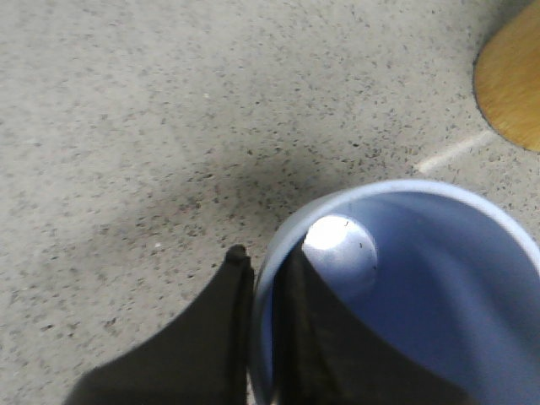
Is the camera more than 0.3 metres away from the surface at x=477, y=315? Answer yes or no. No.
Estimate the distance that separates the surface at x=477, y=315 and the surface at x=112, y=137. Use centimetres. Measured point to point, the surface at x=477, y=315 and the surface at x=112, y=137 are 20.1 centimetres apart.
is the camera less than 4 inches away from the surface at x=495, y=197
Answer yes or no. No.
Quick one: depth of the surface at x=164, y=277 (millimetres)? The range from the camera to the surface at x=164, y=277 is 226 millimetres.
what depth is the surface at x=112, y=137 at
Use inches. The camera is separated from the surface at x=112, y=137 by 9.4 inches.
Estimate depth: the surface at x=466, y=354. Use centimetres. The distance from the camera to the surface at x=466, y=354 is 13.4 centimetres.
